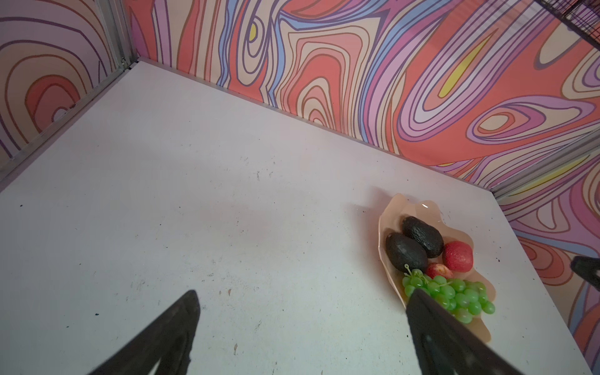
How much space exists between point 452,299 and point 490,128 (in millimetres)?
506

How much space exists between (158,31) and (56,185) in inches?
14.21

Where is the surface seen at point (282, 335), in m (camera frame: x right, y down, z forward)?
(-0.027, 0.195, 0.291)

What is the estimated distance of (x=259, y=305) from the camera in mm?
299

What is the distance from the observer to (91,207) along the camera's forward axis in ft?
0.948

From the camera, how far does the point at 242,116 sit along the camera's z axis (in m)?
0.490

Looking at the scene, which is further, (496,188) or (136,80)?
(496,188)

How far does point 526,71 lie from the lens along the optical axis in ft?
1.587

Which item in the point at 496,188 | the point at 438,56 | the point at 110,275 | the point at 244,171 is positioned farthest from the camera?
the point at 496,188

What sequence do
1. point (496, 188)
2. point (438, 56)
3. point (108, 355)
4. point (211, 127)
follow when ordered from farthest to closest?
point (496, 188)
point (438, 56)
point (211, 127)
point (108, 355)

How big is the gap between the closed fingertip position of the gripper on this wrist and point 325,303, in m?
0.275

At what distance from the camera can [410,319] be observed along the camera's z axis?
90 millimetres

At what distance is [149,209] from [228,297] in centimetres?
17.0

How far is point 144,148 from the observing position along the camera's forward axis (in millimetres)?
361

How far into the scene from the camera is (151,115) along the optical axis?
0.402 meters

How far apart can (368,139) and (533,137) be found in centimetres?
46.8

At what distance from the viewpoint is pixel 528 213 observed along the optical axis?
2.238 ft

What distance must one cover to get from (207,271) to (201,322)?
58mm

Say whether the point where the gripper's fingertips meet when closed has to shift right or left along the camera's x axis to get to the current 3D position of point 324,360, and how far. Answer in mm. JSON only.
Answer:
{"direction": "right", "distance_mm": 32}

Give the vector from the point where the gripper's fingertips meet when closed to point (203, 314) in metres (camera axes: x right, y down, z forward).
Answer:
(-0.126, 0.107, 0.178)

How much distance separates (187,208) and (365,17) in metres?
0.484

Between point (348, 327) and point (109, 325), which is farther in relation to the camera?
point (348, 327)

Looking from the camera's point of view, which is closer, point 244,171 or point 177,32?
point 244,171

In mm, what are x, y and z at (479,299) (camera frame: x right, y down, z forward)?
(293, 178, 345)

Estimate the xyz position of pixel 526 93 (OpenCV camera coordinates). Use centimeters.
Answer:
(56.0, -21.0, 52.0)

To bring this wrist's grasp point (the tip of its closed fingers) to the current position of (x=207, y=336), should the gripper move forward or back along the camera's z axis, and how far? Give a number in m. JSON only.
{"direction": "forward", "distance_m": 0.168}

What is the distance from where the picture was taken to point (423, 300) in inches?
3.25
